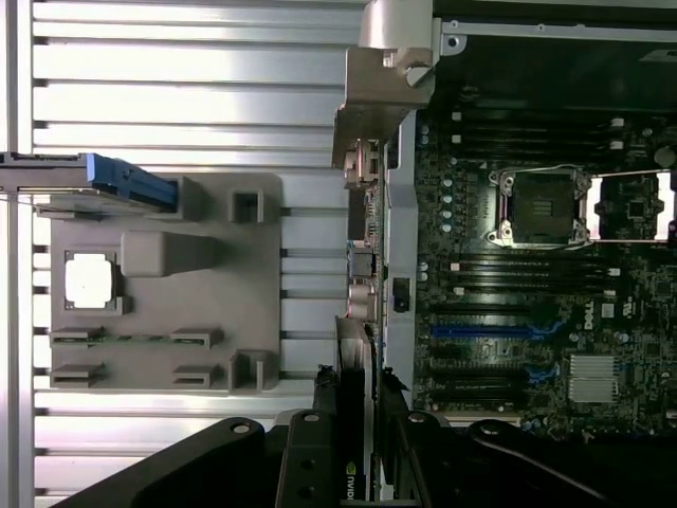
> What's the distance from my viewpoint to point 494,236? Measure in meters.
0.388 meters
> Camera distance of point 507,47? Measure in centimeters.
25.2 centimeters
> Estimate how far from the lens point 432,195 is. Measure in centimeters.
38.7 centimeters
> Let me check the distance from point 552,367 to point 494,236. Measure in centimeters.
13.7 centimeters
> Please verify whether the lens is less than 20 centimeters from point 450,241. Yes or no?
no
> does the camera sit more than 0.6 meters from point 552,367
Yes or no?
no
